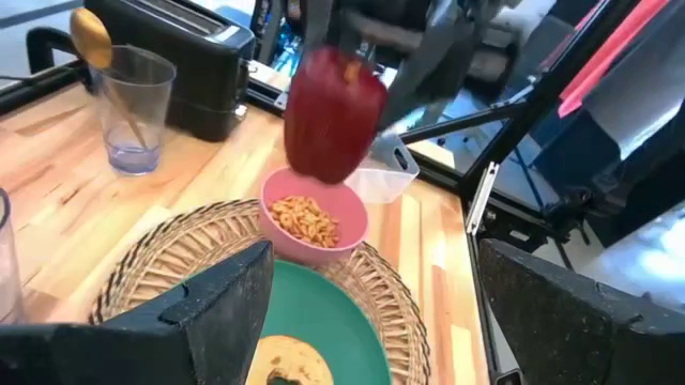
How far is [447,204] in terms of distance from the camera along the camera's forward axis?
0.74 m

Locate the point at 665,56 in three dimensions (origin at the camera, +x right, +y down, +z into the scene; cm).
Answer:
(247.0, -108.4, 265.8)

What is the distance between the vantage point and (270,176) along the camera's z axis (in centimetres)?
45.7

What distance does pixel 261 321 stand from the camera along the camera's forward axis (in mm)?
95

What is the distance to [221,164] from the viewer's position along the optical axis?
549 mm

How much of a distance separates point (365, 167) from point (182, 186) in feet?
1.09

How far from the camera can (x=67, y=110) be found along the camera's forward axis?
0.50 metres

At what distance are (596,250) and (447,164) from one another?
2.88 meters

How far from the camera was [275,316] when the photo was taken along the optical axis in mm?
389

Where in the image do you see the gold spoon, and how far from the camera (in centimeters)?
(92, 39), 32.8 centimeters

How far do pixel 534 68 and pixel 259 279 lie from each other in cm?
359.5

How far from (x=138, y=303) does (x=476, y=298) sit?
0.48 meters

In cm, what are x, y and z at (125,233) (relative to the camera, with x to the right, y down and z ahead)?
(-25.9, 4.4, 40.4)

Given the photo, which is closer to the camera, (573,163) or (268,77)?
(268,77)

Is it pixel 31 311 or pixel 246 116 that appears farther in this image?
pixel 246 116

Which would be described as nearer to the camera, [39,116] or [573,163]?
[39,116]

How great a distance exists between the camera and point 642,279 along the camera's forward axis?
2851mm

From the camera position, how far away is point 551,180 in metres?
3.35
